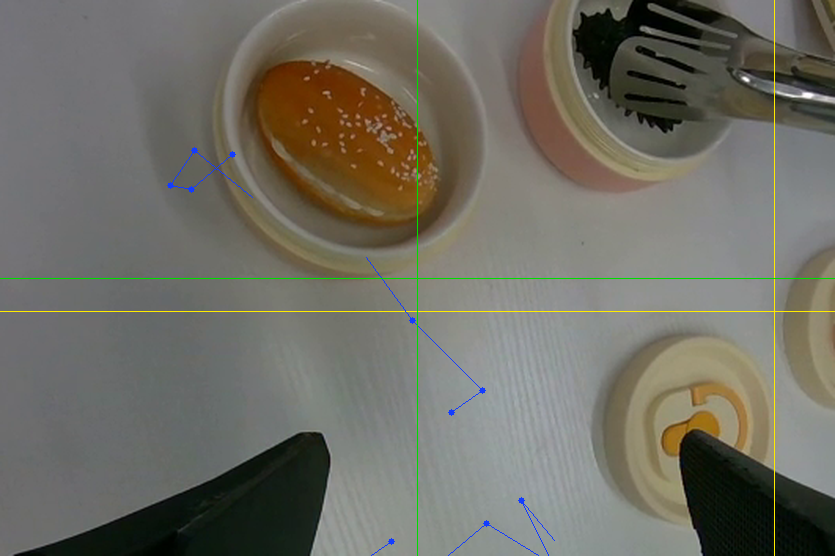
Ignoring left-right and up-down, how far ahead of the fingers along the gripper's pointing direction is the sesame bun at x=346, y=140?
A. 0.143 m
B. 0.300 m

A

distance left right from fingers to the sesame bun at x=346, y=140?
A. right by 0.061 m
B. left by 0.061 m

B

